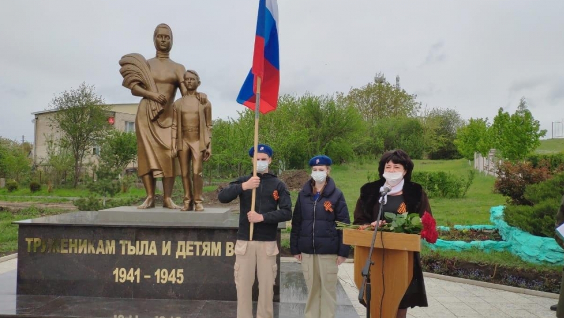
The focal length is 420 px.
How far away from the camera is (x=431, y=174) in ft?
55.1

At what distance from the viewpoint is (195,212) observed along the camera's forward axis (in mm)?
5477

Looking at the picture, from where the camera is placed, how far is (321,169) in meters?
3.90

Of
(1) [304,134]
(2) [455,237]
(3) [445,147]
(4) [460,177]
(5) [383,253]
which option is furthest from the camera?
(3) [445,147]

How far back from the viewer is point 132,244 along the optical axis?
199 inches

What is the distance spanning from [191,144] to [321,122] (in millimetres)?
21537

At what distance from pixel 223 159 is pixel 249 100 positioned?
1597 cm

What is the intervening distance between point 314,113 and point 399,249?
2410 cm

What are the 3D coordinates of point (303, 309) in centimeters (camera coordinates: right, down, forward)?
(24, 166, 460)

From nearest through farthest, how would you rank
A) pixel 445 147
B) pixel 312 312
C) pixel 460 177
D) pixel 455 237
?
pixel 312 312 → pixel 455 237 → pixel 460 177 → pixel 445 147

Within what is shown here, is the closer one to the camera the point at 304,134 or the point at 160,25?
the point at 160,25

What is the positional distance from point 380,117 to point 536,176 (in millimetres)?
37678

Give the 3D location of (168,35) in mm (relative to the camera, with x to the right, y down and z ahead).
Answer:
(-1589, -1732, 5883)

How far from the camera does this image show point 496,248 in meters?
8.04

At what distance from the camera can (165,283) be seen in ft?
16.4

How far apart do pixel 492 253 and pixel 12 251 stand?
31.9 ft

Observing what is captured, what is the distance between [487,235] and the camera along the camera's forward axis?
8972 millimetres

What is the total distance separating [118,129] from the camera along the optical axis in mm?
34433

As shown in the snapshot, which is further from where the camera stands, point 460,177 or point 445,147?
point 445,147

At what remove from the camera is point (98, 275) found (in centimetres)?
502

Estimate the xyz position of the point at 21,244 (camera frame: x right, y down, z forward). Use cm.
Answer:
(-319, 104, 509)

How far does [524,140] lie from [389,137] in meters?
16.9

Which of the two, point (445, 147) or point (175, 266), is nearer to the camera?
point (175, 266)
